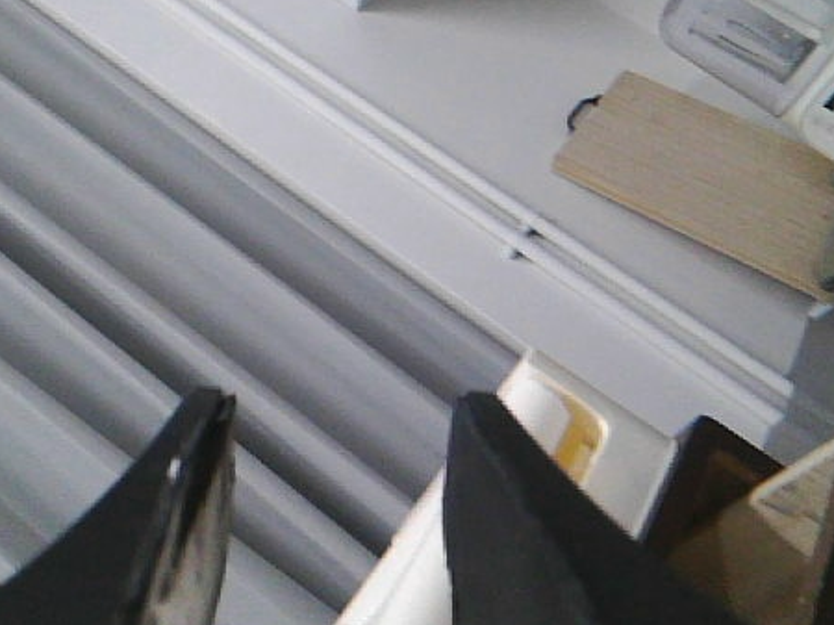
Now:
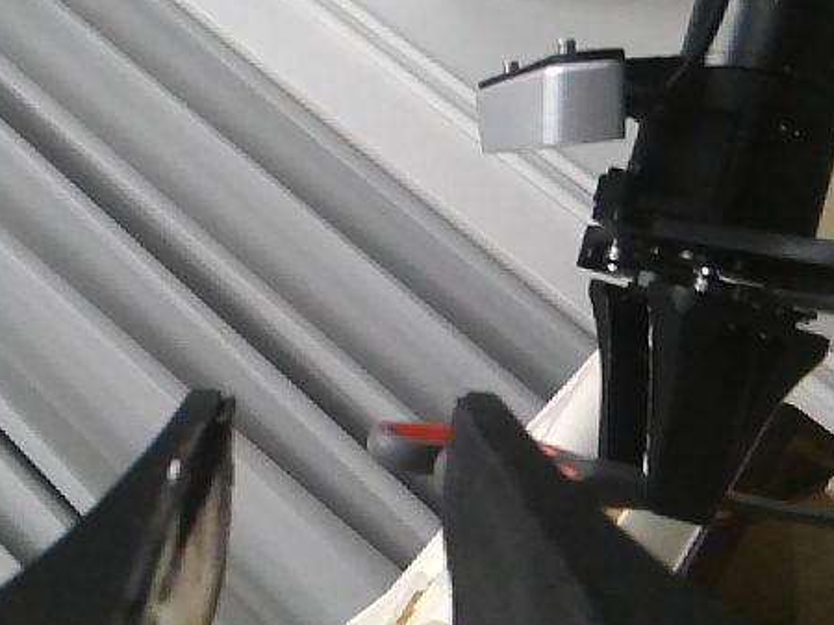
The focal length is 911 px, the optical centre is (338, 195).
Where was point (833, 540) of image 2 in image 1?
[758, 554]
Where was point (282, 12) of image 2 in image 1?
[187, 41]
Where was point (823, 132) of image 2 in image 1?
moved
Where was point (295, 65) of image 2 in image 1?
[203, 95]
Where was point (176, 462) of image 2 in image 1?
on the gripper
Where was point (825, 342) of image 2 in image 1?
moved
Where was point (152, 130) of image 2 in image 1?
[54, 168]
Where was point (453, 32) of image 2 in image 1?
[361, 56]
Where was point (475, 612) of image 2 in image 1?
on the gripper
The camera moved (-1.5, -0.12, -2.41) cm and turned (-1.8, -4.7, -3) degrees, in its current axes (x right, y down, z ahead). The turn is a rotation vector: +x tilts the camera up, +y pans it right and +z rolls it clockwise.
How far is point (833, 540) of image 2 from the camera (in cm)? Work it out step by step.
Same point in image 1: (758, 554)
Lens distortion: small
Without the rotation = (758, 554) rotated by (1.8, 4.7, 3) degrees = (827, 559)
Disparity in y = 559 - 540 = 19 px
Pixels from centre = 559 - 195 = 364 px
Depth = (focal length × move down - pixels from centre × move ahead) / disparity = (911 × (-0.12) - 364 × (-2.41)) / 19 = (-109.32 - (-877.24)) / 19 = 767.92 / 19 = 40.4 cm
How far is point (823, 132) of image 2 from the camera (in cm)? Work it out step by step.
Same point in image 1: it moved, so can't triangulate
Depth ≈ 29.1 cm
